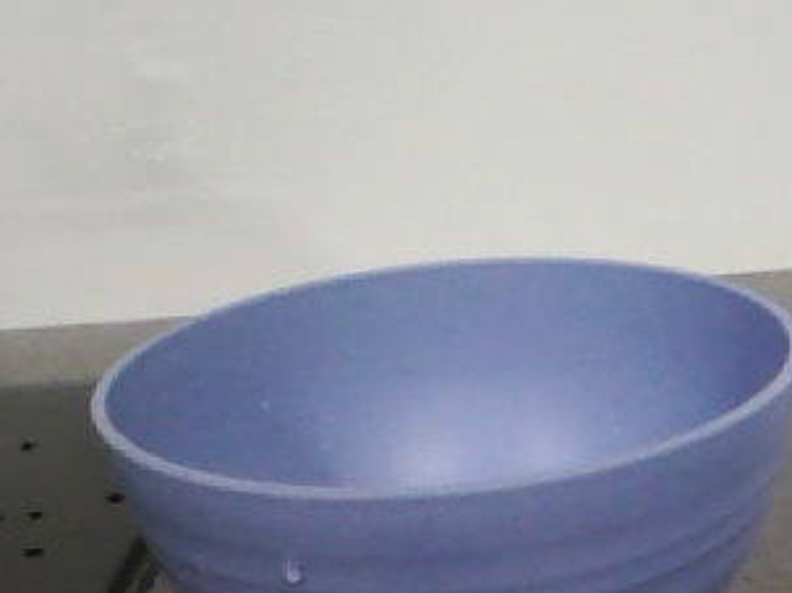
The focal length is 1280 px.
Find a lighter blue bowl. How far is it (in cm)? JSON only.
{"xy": [351, 450], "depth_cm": 33.6}
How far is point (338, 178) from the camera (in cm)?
57.1
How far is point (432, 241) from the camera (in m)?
0.587
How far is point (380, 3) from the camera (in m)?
0.546
